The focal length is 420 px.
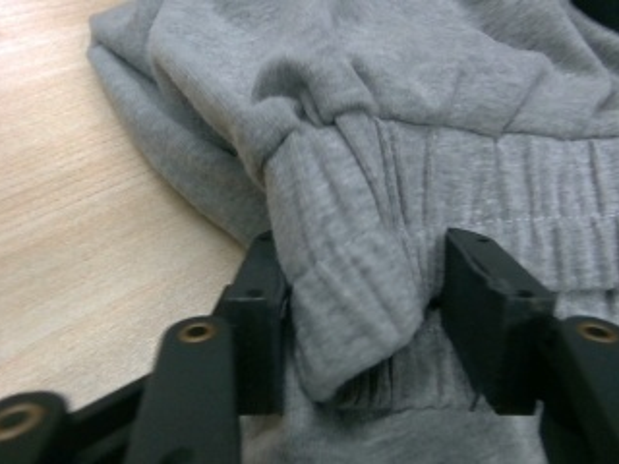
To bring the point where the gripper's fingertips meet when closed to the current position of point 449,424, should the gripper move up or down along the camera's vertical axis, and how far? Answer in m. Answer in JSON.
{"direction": "down", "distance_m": 0.032}

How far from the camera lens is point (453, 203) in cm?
9.6

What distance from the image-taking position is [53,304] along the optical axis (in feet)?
0.35

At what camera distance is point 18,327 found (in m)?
0.10

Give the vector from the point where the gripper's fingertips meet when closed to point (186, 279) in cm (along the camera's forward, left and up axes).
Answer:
(0.2, 5.0, -0.5)

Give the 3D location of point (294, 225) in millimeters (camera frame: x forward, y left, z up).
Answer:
(87, 3, 1)

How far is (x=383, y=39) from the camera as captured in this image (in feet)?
0.38

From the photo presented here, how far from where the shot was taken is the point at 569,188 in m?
0.10

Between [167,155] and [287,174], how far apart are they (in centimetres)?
3.6

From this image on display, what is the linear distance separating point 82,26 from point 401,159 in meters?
0.13

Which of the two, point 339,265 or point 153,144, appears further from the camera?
point 153,144

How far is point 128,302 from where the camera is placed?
0.11m

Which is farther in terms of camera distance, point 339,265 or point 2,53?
point 2,53

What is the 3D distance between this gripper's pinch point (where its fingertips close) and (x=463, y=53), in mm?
65

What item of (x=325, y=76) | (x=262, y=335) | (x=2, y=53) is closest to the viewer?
(x=262, y=335)

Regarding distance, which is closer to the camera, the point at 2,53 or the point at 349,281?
the point at 349,281

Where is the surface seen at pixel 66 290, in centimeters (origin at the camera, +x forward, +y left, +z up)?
(10.9, 6.1, -1.5)

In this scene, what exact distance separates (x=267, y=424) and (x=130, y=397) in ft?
0.09

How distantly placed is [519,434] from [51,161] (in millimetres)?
140

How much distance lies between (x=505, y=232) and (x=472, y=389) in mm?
36

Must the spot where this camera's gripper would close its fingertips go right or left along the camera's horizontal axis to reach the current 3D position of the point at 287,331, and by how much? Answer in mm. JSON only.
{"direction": "left", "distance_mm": 21}

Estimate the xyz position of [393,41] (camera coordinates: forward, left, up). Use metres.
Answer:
(0.116, -0.024, 0.053)

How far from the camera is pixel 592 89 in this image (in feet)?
0.39

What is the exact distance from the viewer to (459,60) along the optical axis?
0.11 metres

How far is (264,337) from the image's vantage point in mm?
71

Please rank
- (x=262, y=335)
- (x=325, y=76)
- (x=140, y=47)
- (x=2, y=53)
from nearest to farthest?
(x=262, y=335)
(x=325, y=76)
(x=140, y=47)
(x=2, y=53)
